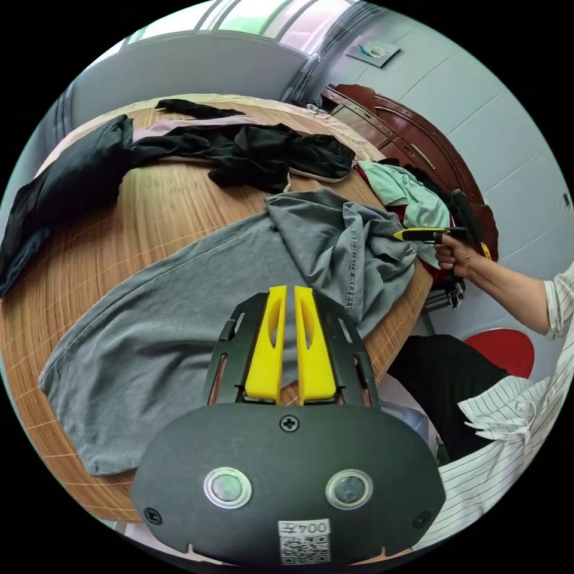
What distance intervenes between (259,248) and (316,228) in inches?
5.86

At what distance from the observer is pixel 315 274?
12.66 inches

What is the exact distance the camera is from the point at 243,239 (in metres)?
0.311

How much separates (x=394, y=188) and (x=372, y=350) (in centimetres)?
75.9

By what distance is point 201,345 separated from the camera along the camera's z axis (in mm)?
223

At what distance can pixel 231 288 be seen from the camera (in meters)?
0.274

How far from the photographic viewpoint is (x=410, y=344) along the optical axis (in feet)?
1.647

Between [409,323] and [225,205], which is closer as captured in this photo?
[225,205]

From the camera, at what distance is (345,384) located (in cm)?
6.4

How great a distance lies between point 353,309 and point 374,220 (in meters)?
0.298

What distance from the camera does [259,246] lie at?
320mm

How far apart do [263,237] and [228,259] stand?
0.087m

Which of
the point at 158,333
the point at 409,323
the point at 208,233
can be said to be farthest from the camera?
the point at 409,323

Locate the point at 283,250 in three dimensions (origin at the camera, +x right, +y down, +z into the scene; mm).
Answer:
(-14, -86, 337)

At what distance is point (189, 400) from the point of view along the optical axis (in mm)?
190

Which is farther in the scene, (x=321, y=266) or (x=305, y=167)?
(x=305, y=167)

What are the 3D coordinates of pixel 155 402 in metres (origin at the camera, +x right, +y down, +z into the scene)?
(-0.195, 0.159, 0.166)

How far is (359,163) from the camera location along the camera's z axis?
0.729 meters

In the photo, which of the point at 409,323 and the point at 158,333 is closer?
the point at 158,333

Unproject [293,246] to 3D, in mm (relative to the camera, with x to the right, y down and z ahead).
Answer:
(7, -91, 330)

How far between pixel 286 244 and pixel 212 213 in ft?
0.555

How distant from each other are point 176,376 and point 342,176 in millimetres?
815

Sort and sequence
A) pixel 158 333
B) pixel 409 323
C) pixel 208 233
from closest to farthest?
pixel 158 333 < pixel 208 233 < pixel 409 323
